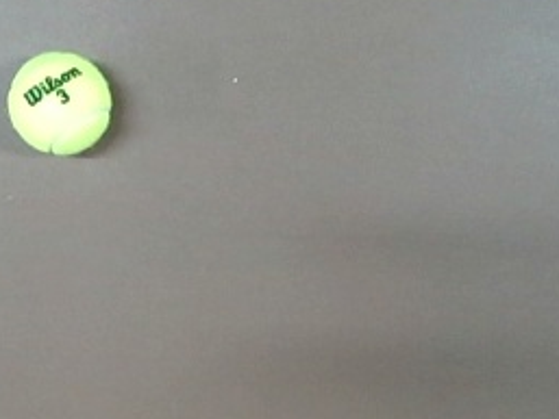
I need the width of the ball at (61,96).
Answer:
6.7 cm
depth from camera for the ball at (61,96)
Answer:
54.4 cm
